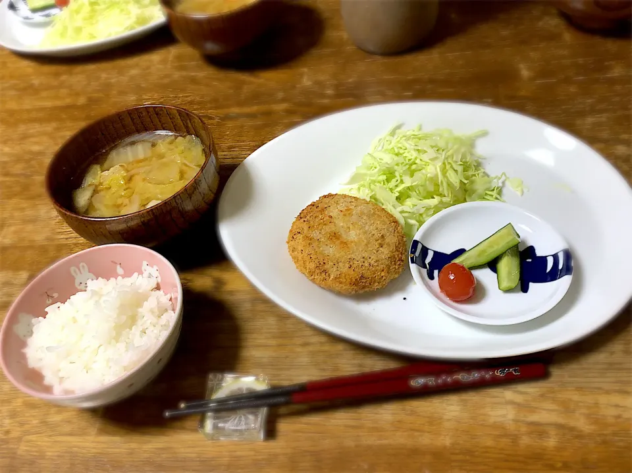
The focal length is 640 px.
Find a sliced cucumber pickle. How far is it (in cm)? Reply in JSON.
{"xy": [490, 248], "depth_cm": 39.2}
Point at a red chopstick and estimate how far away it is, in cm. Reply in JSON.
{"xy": [384, 387], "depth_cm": 34.6}
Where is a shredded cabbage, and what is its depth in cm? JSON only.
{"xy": [424, 174], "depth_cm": 44.0}
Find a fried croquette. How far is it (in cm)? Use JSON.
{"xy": [347, 244], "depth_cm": 39.7}
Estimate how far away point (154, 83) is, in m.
0.573
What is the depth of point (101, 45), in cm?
58.9
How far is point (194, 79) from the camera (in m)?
0.568
